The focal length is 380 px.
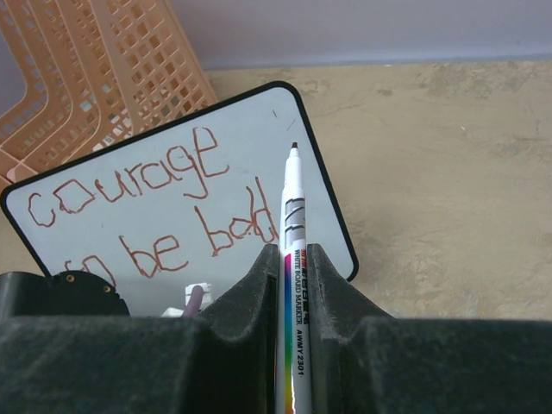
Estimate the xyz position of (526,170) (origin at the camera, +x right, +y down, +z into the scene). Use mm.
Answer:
(300, -44, 429)

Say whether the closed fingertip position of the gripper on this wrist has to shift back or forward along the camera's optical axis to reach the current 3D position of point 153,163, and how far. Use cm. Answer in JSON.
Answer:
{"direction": "forward", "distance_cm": 19.8}

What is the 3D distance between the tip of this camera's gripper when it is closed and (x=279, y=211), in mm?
211

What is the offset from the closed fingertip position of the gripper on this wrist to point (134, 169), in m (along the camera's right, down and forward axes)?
(-0.135, -0.052, 0.200)

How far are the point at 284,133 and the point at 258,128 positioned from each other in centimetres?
2.3

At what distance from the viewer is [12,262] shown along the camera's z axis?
58.2cm

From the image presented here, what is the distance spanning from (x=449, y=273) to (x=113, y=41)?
1.526ft

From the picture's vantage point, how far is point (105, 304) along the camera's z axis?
0.215 m

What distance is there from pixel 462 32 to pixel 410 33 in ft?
0.254

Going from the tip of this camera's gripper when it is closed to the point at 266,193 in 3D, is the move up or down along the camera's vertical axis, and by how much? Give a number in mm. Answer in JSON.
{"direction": "up", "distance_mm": 30}

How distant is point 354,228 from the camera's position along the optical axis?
45.1 cm

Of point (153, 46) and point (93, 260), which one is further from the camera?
point (153, 46)

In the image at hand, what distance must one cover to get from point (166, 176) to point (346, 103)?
1.111ft

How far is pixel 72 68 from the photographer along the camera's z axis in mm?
582

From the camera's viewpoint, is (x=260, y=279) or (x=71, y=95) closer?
(x=260, y=279)

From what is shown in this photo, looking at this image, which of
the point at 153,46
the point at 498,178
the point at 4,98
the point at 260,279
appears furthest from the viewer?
the point at 4,98

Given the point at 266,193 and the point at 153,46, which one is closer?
the point at 266,193

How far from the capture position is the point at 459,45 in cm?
57.6

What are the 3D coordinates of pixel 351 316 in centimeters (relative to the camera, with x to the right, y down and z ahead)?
(1.6, 2.3, 7.7)

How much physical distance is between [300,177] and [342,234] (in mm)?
212

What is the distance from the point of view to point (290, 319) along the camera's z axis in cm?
11.2

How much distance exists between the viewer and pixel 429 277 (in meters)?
0.390

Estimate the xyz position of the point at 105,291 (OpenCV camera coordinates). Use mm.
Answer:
(-97, 48, 218)

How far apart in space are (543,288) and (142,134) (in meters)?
0.409

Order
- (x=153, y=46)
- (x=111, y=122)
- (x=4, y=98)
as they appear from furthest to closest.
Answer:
(x=4, y=98) → (x=111, y=122) → (x=153, y=46)

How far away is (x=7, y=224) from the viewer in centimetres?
63.9

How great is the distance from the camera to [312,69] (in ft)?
2.146
